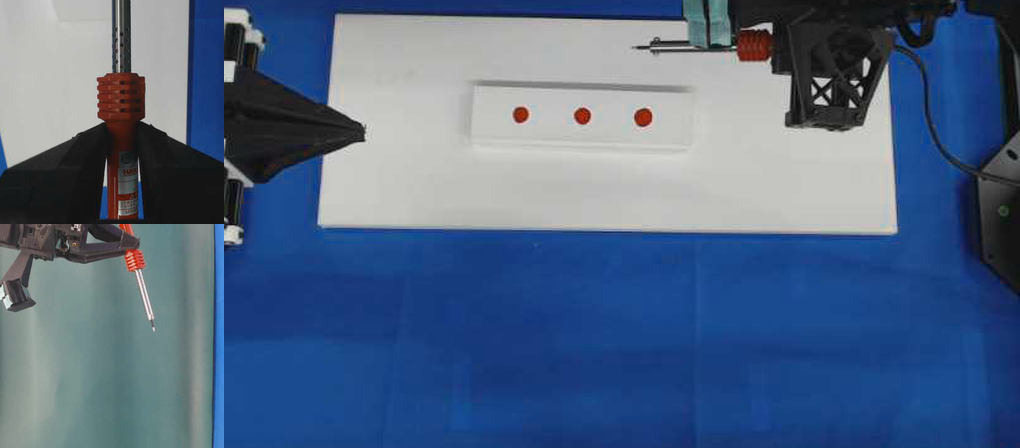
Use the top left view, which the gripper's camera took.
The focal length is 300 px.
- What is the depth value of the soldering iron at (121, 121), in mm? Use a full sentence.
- The camera sees the soldering iron at (121, 121) at a depth of 148 mm.
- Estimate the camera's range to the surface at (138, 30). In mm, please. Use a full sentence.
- The surface at (138, 30) has a depth from the camera of 339 mm.
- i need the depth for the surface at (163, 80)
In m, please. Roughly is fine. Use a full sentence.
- The surface at (163, 80) has a depth from the camera of 0.36 m.
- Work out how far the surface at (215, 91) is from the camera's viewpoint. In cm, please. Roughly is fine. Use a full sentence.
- From where the picture was taken, the surface at (215, 91) is about 37 cm away.
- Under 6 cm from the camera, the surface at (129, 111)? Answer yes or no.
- No.
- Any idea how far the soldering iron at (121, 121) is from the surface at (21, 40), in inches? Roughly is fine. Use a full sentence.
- In the real scene, the soldering iron at (121, 121) and the surface at (21, 40) are separated by 9 in, point to point.
